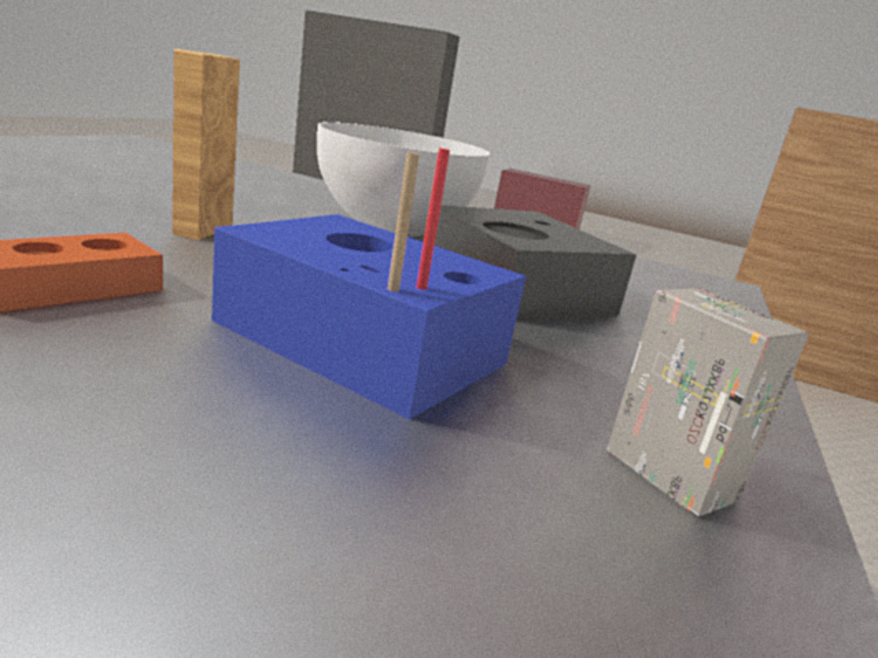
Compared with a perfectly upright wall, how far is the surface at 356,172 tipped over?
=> 13 deg
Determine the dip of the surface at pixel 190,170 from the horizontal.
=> 90 deg
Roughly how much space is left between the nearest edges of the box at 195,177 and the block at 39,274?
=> 0.083 m
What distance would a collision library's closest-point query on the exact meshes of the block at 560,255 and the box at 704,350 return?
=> 0.153 m
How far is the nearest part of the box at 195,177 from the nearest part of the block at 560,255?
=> 0.166 m
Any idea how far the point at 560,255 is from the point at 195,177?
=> 0.275 m
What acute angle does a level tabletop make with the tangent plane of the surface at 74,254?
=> 1 deg
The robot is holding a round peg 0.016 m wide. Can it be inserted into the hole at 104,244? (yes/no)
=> yes
